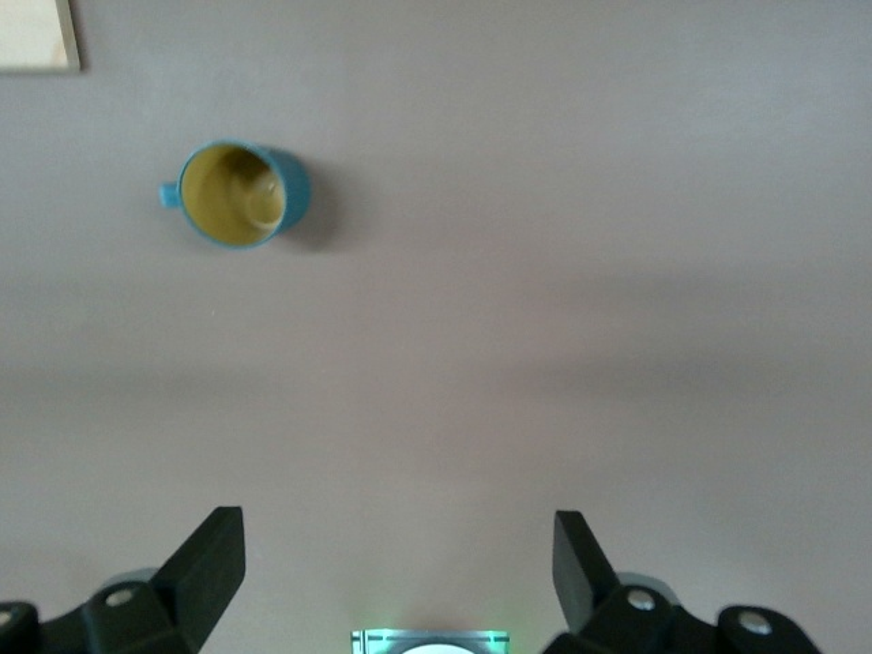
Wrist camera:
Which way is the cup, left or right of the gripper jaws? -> Left.
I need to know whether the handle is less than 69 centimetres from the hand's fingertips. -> Yes.
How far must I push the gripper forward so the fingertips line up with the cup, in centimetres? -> 34.6 centimetres.
